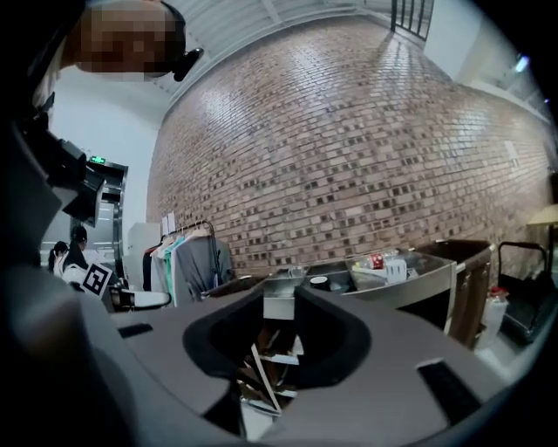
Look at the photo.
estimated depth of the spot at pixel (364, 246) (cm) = 70.8
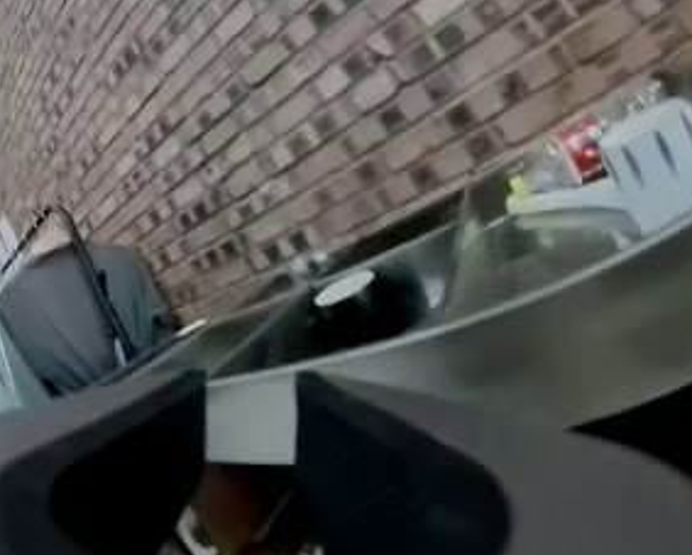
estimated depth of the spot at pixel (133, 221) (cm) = 95.3
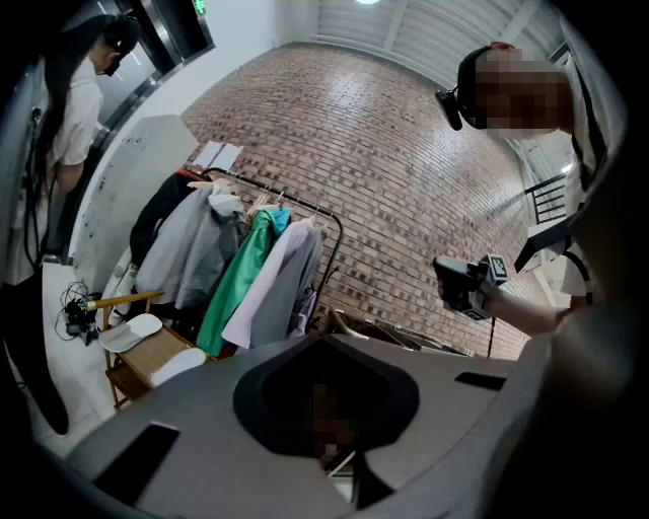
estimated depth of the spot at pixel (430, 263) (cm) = 107.0
